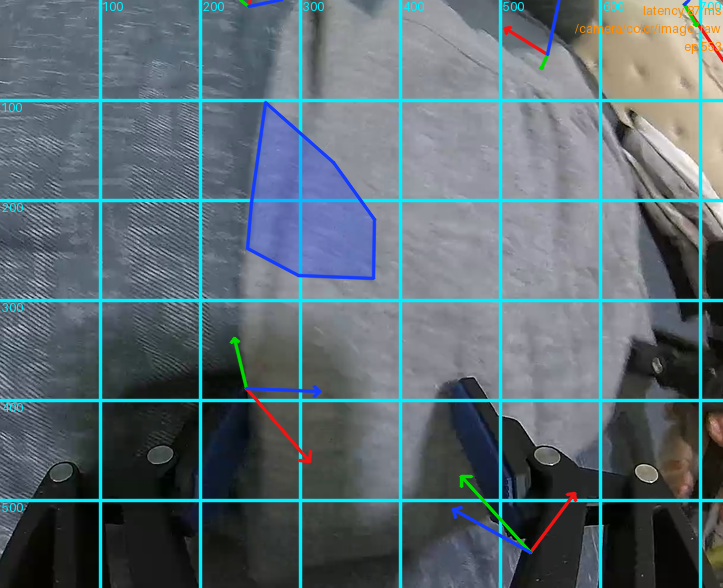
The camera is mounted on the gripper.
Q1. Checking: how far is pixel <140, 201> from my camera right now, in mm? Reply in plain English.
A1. That's 107 millimetres.

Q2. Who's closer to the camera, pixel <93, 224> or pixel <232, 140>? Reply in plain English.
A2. Pixel <93, 224> is in front.

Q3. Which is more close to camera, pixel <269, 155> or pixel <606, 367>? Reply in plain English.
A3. Pixel <269, 155> is closer.

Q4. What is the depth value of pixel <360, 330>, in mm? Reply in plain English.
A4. 107 millimetres, roughly.

